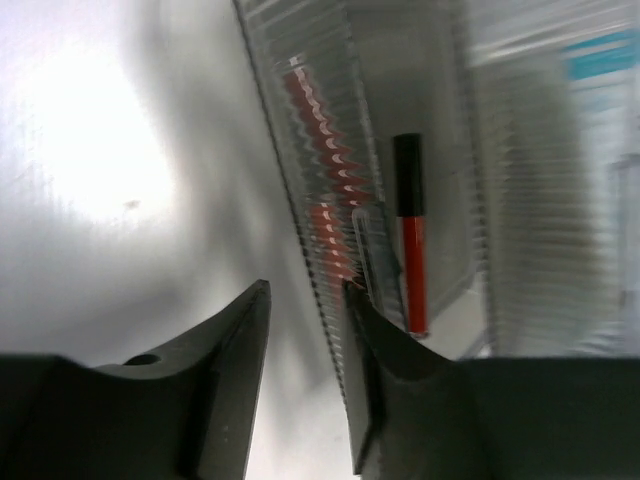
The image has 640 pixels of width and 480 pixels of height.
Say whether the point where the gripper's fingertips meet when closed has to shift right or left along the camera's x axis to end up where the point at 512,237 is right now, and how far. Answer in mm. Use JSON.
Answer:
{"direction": "right", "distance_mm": 78}

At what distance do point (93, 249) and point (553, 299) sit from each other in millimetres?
185

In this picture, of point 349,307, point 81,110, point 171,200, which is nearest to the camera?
point 349,307

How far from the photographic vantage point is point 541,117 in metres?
0.125

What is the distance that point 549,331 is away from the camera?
0.149 metres

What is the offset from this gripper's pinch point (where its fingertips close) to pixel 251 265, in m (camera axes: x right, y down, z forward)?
(-0.032, -0.006, 0.067)

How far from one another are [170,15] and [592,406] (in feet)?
0.678

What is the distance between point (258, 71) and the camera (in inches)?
7.92

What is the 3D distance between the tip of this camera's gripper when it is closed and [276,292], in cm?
8.4

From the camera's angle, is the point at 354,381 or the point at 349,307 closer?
the point at 354,381

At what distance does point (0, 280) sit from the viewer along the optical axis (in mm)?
147

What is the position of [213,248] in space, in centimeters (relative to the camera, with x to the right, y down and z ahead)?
(-5.5, 0.1, 20.1)

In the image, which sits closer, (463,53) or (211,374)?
(211,374)

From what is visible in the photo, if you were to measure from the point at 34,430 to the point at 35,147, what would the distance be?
15.4 cm

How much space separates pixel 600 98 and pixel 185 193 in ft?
0.545

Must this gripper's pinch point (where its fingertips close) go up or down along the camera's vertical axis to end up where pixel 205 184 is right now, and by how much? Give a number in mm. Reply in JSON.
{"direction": "up", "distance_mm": 47}

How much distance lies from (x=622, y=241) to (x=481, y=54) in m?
0.074

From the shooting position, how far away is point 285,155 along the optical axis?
0.699 feet

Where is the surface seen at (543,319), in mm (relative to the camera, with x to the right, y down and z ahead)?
(86, 28, 149)

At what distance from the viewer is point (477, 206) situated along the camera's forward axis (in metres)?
0.152

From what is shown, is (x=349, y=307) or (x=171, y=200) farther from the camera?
(x=171, y=200)

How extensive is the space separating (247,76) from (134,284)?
0.389 ft

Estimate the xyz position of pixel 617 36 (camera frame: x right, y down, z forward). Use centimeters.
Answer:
(8.0, -5.7, 10.5)

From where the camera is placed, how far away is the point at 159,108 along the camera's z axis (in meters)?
0.177

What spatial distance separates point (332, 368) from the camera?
0.266 metres

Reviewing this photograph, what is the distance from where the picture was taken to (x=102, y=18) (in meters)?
0.159

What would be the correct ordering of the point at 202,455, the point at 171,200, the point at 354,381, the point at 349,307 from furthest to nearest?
the point at 171,200, the point at 349,307, the point at 354,381, the point at 202,455
